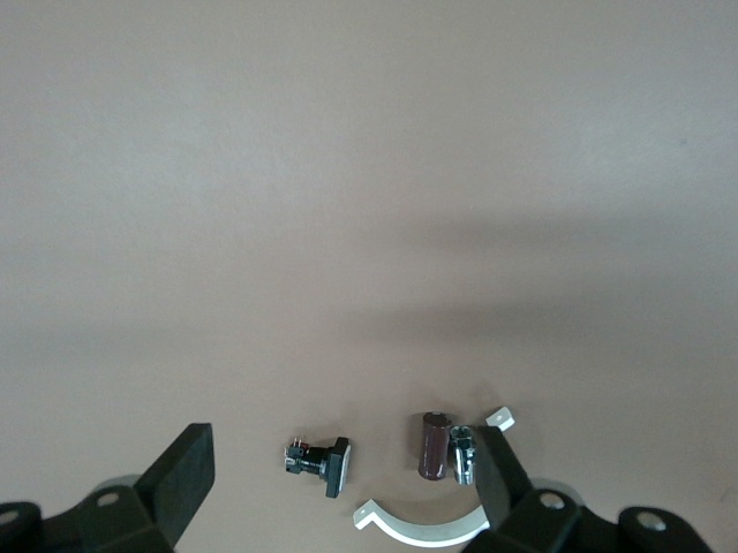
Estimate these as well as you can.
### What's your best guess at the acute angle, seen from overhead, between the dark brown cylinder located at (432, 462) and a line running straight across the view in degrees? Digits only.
85

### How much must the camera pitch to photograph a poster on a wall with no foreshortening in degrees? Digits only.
79

